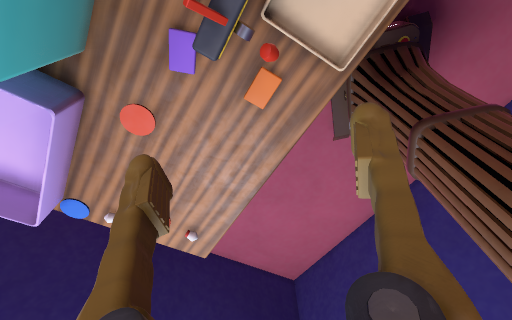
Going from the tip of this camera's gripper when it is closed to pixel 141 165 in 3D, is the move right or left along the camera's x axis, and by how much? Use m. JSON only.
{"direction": "left", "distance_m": 0.056}

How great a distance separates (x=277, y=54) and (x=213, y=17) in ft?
0.386

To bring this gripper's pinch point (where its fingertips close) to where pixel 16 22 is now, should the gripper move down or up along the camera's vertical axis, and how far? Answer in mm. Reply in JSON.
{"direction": "up", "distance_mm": 189}

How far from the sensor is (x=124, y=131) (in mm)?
684

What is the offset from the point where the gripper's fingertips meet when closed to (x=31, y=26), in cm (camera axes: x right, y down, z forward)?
(-34.2, -20.0, 24.6)

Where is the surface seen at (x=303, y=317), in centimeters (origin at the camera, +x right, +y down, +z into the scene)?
(40.6, 134.7, 213.5)

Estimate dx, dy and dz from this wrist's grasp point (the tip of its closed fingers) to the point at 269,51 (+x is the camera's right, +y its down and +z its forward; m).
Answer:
(0.024, -0.173, 0.274)

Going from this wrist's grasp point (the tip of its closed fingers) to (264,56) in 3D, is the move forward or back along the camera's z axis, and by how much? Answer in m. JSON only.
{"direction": "forward", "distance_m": 0.280}

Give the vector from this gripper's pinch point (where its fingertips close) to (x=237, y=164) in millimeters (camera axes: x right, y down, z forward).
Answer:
(-54, 18, 616)

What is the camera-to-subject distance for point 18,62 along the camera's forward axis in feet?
1.280

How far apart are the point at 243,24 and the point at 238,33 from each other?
1.7cm

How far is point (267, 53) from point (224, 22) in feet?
0.296

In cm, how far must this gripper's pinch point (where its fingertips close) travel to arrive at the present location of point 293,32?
49.5

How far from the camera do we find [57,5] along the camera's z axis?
0.414m

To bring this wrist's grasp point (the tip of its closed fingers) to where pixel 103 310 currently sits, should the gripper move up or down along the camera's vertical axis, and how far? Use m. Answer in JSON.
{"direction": "down", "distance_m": 0.046}

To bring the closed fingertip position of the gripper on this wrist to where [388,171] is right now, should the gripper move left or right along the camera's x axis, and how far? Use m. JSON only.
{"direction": "right", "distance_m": 0.046}

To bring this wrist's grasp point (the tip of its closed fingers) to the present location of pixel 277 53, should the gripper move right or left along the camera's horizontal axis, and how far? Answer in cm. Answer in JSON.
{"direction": "right", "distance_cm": 3.8}

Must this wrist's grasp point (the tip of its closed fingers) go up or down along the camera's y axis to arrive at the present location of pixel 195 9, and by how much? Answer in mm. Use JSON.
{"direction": "up", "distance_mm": 221}

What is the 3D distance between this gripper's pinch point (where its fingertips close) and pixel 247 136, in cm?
56.6

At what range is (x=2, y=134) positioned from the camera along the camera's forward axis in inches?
26.48
